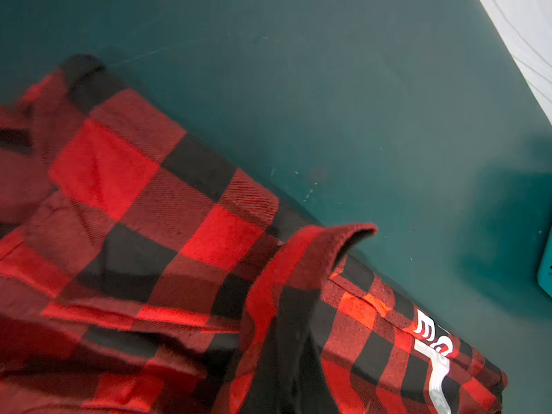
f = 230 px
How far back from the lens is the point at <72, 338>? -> Approx. 5.3 in
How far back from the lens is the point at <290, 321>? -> Approx. 3.2 in
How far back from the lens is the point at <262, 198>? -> Approx. 6.6 in
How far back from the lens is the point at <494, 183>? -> Approx. 11.9 in
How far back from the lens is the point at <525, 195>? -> Approx. 13.2 in
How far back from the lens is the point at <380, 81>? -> Approx. 8.6 in
